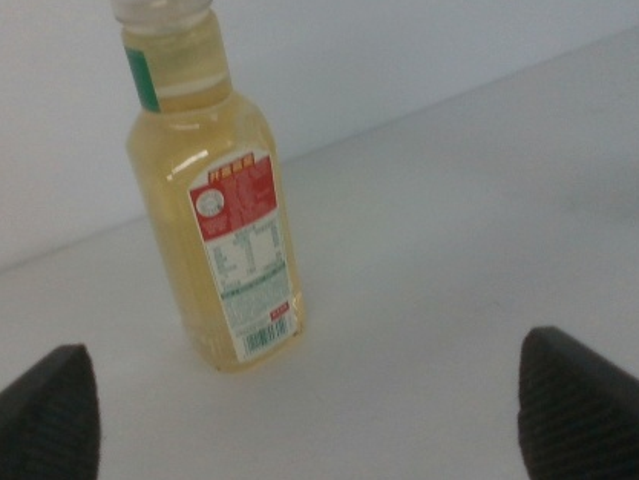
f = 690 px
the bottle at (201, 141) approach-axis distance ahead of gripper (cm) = 18.7
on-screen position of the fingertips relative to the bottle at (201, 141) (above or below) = below
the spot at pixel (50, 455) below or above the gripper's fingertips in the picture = below
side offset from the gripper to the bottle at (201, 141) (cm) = left: 4.2
